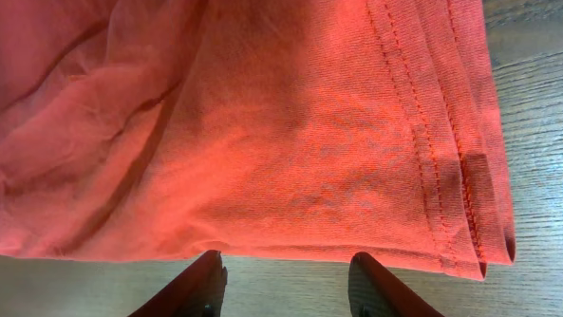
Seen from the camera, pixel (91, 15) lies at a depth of 0.14 metres.
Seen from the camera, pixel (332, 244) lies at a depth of 0.15 metres.
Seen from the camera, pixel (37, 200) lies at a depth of 0.22 metres.
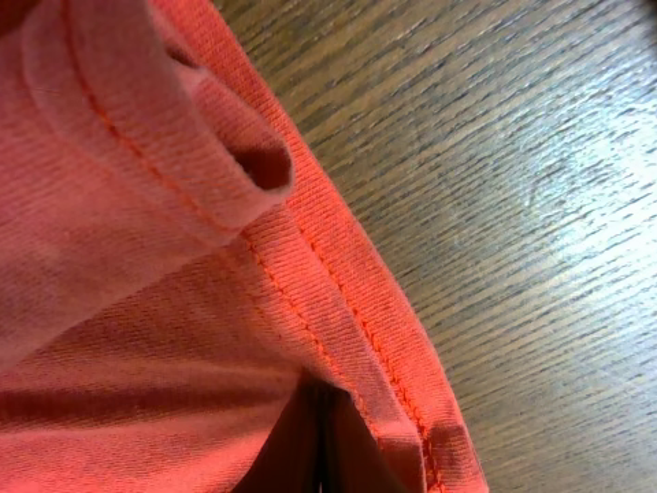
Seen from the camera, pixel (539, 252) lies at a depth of 0.08 metres.
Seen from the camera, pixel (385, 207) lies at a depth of 0.08 metres.
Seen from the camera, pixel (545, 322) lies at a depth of 0.09 metres.
